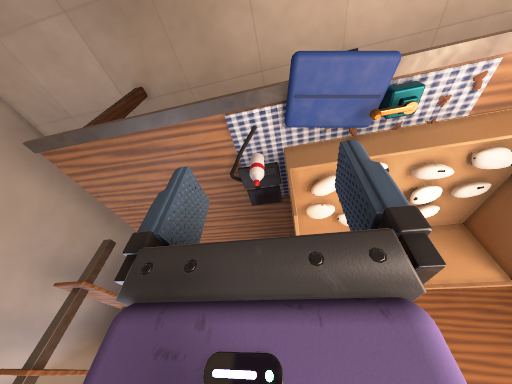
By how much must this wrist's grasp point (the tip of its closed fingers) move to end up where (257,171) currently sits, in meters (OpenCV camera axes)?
(0.000, -0.065, 0.567)

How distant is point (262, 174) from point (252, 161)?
7.7 cm

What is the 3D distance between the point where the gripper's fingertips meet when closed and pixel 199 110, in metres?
0.61

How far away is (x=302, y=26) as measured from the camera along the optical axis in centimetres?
105.7

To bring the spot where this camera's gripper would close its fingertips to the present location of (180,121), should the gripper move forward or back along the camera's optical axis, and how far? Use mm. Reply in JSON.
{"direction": "forward", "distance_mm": 545}

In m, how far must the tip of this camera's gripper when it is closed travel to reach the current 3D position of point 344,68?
0.57

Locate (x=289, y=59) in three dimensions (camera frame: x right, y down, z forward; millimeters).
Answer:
(207, -821, 1170)

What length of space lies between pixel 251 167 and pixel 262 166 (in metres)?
0.04

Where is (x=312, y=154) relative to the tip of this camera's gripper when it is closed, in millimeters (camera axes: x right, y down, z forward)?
(198, -125, 551)

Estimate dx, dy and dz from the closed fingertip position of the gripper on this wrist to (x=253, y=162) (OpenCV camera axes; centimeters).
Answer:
(-1.5, -10.4, 60.4)

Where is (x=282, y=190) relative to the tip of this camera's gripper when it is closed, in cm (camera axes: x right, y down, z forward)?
(12.5, 0.3, 79.8)

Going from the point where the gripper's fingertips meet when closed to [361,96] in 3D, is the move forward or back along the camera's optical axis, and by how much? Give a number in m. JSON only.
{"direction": "forward", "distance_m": 0.443}

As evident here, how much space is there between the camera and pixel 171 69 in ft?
4.01

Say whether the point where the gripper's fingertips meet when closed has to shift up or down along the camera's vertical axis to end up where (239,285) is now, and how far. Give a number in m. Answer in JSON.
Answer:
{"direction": "down", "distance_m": 0.040}

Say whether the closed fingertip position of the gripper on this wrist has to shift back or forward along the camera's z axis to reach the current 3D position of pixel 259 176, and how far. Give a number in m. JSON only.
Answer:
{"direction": "forward", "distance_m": 0.565}

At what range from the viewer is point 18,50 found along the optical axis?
1.16 meters

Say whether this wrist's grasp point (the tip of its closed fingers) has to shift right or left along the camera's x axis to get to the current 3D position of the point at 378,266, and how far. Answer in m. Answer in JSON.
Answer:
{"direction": "right", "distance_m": 0.029}

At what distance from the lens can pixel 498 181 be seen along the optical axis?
2.789ft

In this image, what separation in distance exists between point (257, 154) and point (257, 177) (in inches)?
4.79

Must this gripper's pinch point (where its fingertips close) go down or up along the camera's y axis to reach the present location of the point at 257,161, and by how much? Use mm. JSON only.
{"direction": "up", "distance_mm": 107}
